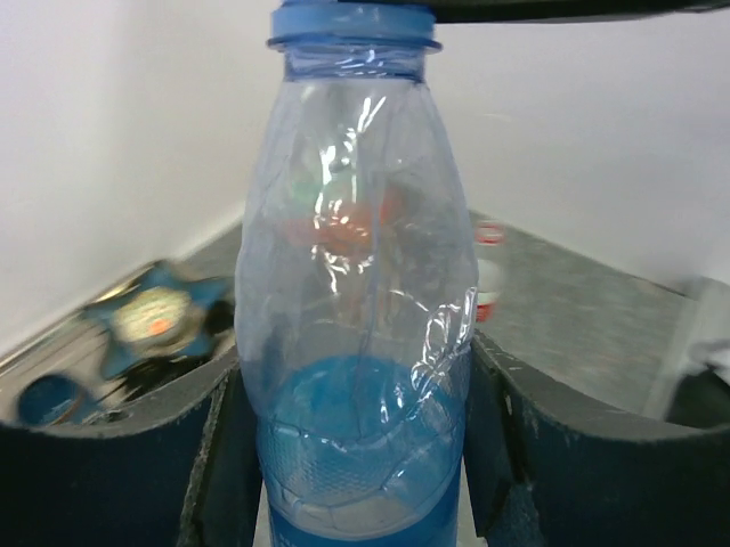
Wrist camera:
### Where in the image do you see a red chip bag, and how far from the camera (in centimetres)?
Not found

### At which pixel can you see a blue-tinted bottle, and how far away, in centimetres?
column 356, row 285, 9cm

### Between pixel column 293, row 80 and pixel column 614, row 177, what's closest to the camera?
Pixel column 293, row 80

